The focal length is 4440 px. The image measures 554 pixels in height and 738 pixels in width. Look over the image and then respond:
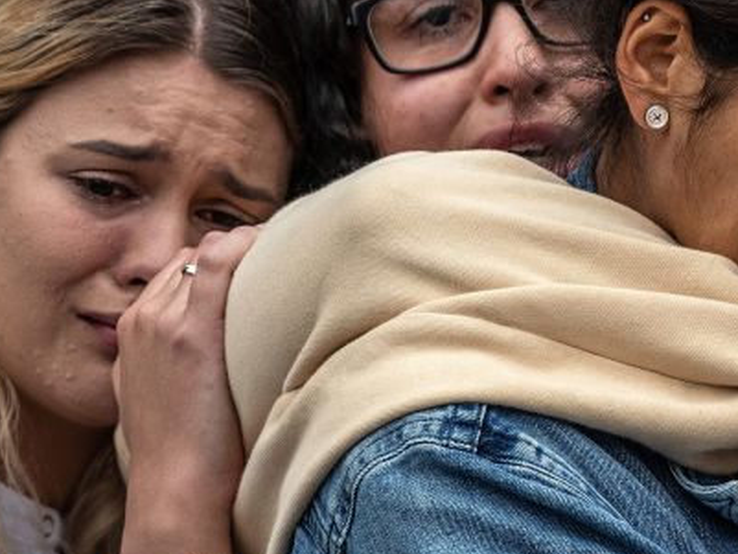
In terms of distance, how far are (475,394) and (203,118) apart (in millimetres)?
1450

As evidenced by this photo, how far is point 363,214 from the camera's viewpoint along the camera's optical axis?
3.68 metres

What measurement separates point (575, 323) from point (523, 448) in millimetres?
184

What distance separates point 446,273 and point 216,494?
0.61 metres

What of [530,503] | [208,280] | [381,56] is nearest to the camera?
[530,503]

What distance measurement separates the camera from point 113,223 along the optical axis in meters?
4.78

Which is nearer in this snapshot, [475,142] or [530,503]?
[530,503]

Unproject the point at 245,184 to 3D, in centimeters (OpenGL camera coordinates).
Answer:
(-14, 10, -489)

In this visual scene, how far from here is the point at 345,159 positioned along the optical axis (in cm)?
517

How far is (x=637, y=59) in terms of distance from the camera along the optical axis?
3.82m

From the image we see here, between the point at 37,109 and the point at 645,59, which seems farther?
the point at 37,109

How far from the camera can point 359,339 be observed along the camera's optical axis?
11.9 feet

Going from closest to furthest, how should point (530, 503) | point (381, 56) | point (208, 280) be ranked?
point (530, 503)
point (208, 280)
point (381, 56)

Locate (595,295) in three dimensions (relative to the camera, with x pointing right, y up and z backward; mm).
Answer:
(183, -15, -3583)

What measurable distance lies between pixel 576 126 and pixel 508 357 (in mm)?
780

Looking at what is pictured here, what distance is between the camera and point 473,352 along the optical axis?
352 centimetres

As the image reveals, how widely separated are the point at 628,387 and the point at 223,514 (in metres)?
0.71

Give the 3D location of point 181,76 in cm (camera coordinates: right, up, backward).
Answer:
(-21, 22, -487)

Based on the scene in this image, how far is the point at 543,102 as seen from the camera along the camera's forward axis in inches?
193

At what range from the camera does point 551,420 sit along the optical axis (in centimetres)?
350

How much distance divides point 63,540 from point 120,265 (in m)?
0.41

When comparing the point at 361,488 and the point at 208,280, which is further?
the point at 208,280

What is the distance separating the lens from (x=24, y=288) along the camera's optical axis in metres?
4.82
